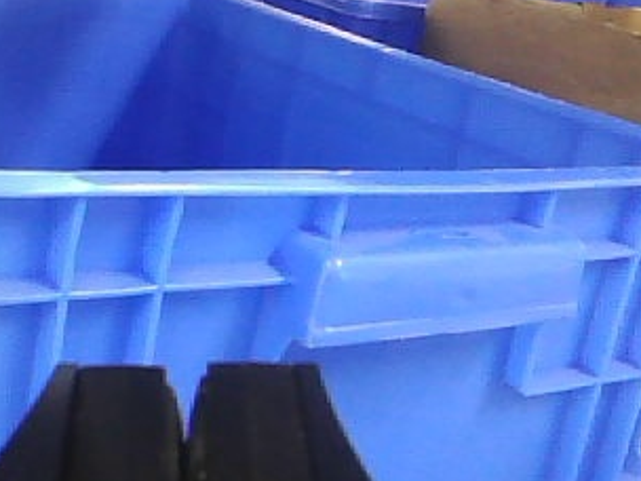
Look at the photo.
z offset point 578,144 from point 475,427: 9 centimetres.
lens-to-point 395,207 distance: 31 centimetres.
estimated depth of point 226,298: 28 centimetres.
depth reading for point 618,186: 37 centimetres.
greater camera distance (point 332,89, point 532,283): Point 332,89.
Euclidean distance point 395,207 to point 332,89: 30 centimetres.
point 578,144 / point 618,186 distance: 11 centimetres.
direct distance point 226,298–point 475,427: 14 centimetres.
